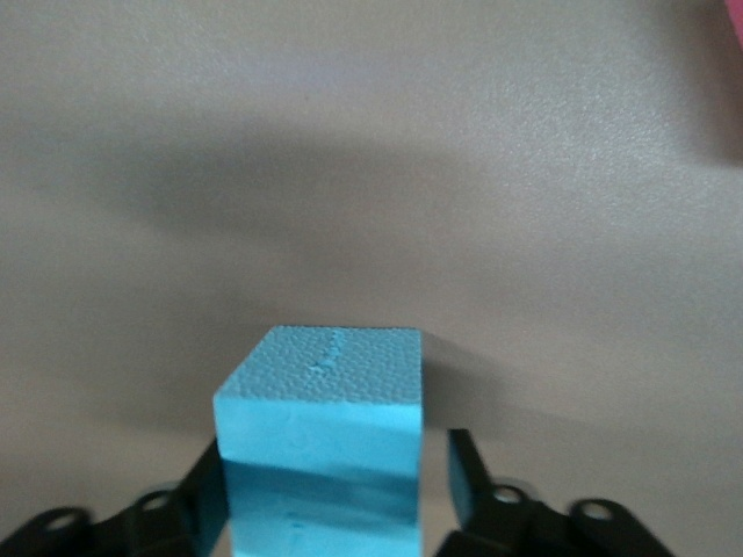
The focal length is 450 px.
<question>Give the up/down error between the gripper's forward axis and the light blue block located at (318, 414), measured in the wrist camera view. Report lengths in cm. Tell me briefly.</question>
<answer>A correction of 2.7 centimeters up.</answer>
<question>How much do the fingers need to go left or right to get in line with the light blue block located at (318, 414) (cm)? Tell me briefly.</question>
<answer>I'd say 0.5 centimeters left.</answer>
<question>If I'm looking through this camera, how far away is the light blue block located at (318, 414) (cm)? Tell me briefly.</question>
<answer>It's roughly 12.3 centimeters from the lens.</answer>
